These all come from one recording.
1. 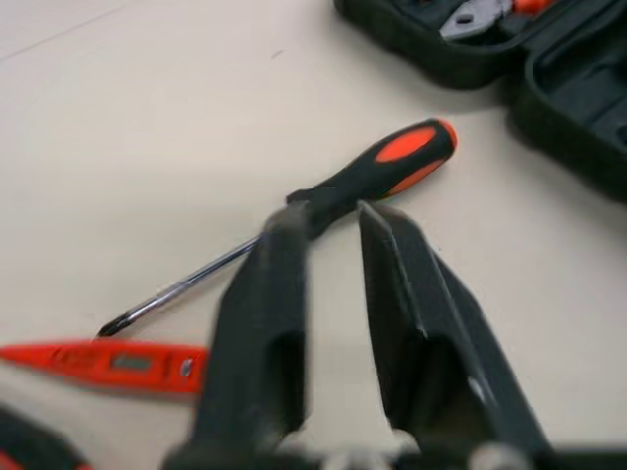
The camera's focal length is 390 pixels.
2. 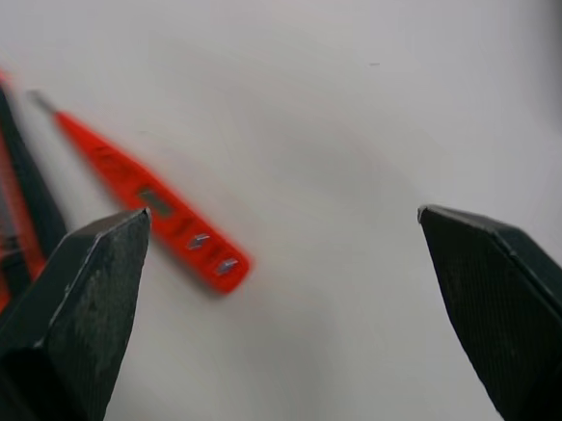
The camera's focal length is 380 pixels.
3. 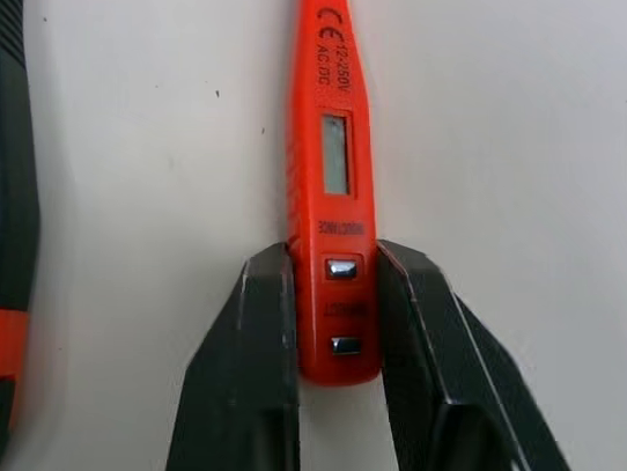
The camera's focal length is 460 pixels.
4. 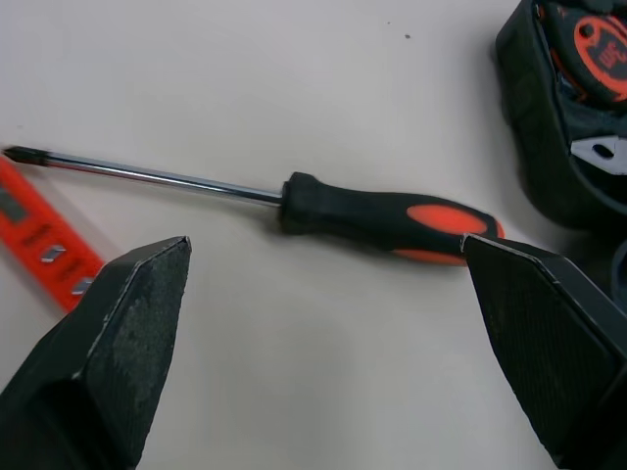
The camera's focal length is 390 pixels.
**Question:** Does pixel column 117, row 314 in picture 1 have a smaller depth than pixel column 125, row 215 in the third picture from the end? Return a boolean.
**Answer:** false

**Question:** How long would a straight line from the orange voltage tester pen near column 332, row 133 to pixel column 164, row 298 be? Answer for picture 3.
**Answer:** 2.0 in

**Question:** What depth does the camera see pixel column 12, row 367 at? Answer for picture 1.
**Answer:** 6.8 in

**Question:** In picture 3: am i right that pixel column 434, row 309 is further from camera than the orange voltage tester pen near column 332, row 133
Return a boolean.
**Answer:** false

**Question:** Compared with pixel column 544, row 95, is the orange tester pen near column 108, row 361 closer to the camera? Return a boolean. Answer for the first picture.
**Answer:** true

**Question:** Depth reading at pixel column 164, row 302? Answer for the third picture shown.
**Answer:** 3.9 in

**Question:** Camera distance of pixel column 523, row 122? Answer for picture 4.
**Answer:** 8.0 in

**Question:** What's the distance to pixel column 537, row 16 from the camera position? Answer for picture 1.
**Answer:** 9.0 in

